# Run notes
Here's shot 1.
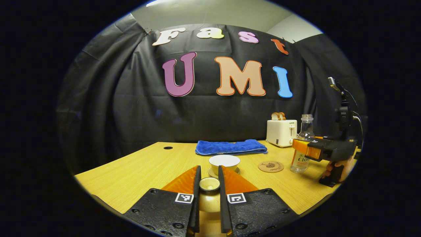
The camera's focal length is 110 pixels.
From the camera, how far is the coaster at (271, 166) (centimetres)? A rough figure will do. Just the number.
28

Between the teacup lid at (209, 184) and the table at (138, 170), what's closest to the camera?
teacup lid

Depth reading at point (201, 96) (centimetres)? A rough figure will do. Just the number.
61

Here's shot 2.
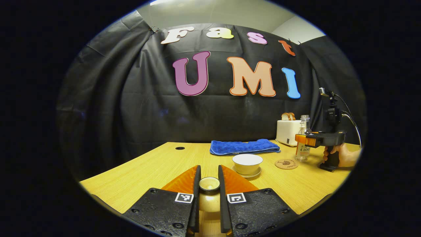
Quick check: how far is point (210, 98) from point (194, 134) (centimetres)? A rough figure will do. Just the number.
27

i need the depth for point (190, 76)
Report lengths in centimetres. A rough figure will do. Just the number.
58

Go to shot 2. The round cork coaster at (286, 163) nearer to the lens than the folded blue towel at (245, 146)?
Yes

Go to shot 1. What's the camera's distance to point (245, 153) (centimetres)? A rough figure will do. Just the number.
44

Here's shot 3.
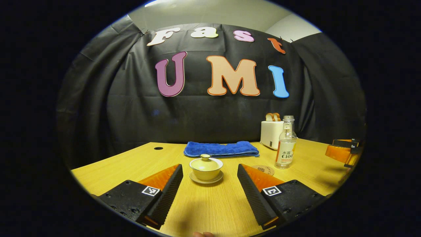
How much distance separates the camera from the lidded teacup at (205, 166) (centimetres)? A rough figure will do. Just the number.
23

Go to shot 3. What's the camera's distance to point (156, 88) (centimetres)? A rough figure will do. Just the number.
59

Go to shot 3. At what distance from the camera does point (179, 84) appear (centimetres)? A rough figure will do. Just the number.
53

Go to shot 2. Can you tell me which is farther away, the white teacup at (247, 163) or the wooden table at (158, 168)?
wooden table

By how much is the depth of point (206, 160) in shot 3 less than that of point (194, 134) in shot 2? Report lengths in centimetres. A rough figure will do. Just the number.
41

